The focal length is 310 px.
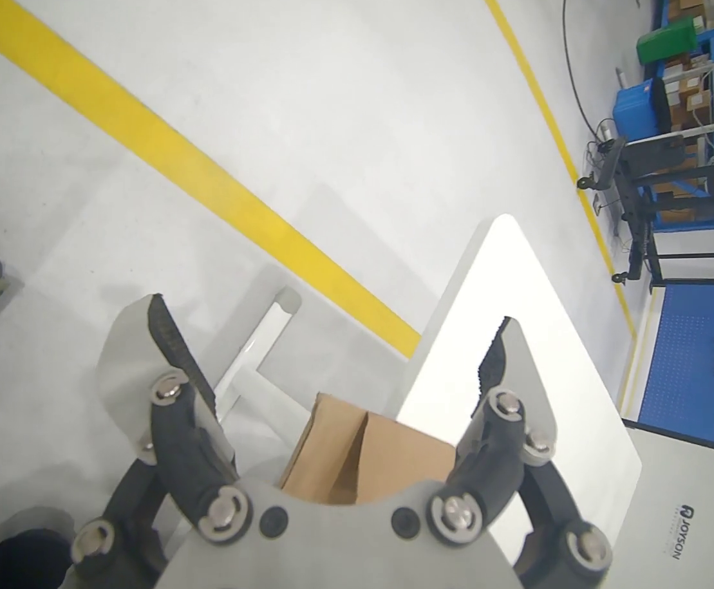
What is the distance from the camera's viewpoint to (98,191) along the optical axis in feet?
1.870

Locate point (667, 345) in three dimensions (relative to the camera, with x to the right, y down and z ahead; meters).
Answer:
(2.985, 0.488, 2.859)

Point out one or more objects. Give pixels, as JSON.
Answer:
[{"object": "carton", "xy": [370, 459]}]

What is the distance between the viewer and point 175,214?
2.148ft

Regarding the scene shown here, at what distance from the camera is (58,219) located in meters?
0.534

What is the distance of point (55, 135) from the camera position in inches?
20.65

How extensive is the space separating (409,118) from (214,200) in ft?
2.391

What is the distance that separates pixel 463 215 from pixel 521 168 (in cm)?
53.1

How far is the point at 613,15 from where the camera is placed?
7.828ft

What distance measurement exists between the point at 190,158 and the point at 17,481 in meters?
0.736

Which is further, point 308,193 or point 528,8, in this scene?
point 528,8

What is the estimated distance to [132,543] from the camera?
0.059 metres

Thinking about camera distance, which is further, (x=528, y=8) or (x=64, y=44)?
(x=528, y=8)

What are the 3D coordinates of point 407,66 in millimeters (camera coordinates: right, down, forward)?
(172, -770, 1044)

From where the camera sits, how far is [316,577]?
46 millimetres

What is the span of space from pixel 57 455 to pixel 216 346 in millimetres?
365

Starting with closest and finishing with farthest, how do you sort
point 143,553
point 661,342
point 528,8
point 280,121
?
point 143,553 < point 280,121 < point 528,8 < point 661,342

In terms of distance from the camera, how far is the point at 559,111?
5.720 feet
